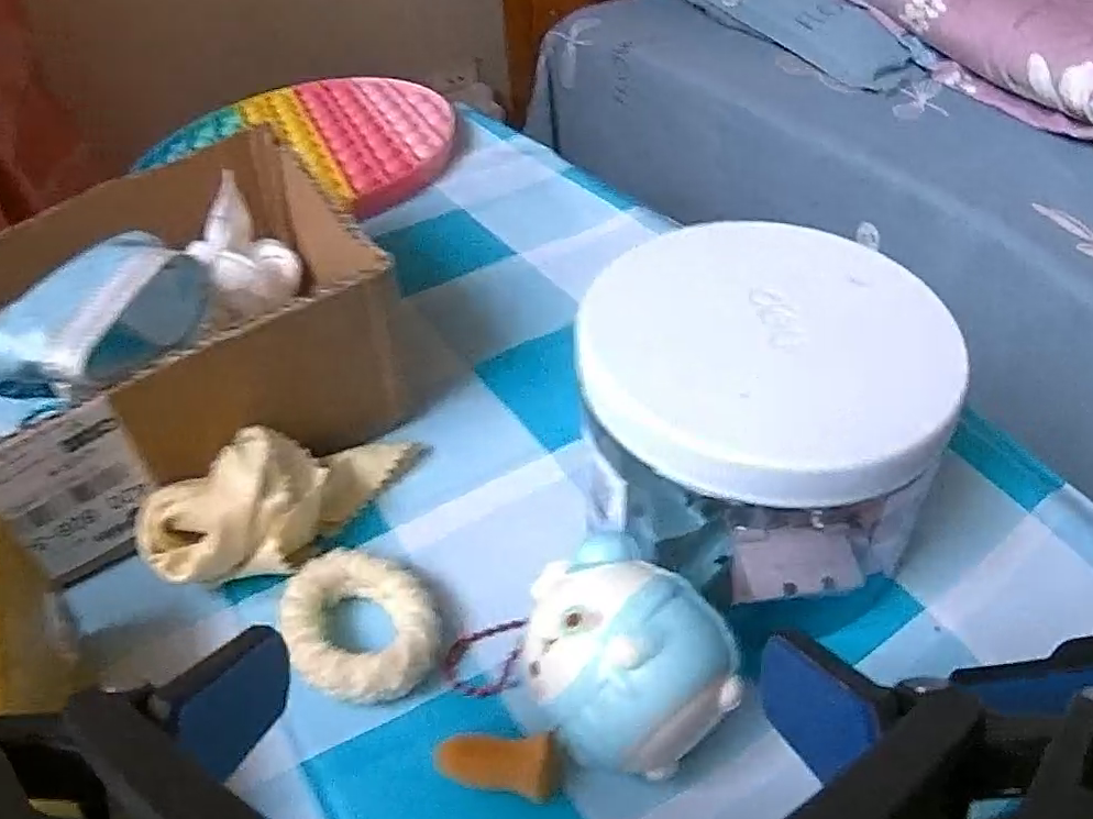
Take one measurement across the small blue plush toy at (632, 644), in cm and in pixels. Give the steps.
Physical size ≈ 4.1 cm
Edge pixels: (556, 727), (689, 584)
Apparent size = √((689 − 556)² + (727 − 584)²) = 195 px
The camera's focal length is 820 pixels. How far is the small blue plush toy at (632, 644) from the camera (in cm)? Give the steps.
Depth = focal length × physical size ÷ apparent size = 820 × 4.1 ÷ 195 = 17.2 cm
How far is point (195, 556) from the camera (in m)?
0.209
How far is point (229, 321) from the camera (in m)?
0.270
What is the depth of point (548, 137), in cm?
105.3
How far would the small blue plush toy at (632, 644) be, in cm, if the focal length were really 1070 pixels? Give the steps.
Depth = focal length × physical size ÷ apparent size = 1070 × 4.1 ÷ 195 = 22.5 cm
